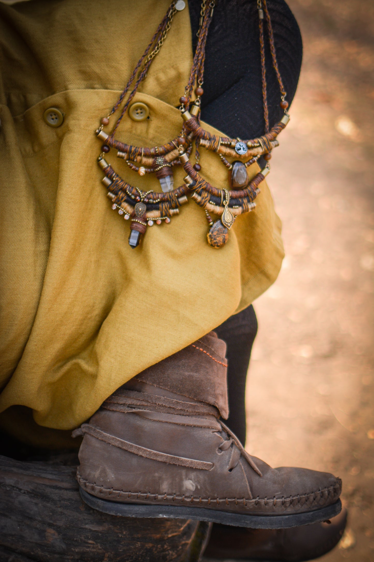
Judging by eye, the brown suede moccasin boot at [190, 453] is 49.7 cm from the camera.
From the brown suede moccasin boot at [190, 453] to the rough brown stone pendant at [138, 225] it is 24.2 cm.
Relative to the camera, the rough brown stone pendant at [138, 225] sits at a depth of 48.2 cm.
Looking through the camera, the boot sole at [211, 513] is about 50.2 cm away.
Measured from the camera, pixel [298, 477] is 52.2 cm away.
Along the camera's viewing axis, pixel [151, 406] is 50.5 cm out.
Measured from the camera, pixel [104, 455] is 49.2 cm away.
Pixel [87, 20] has a depth from the camera of 47.2 cm.
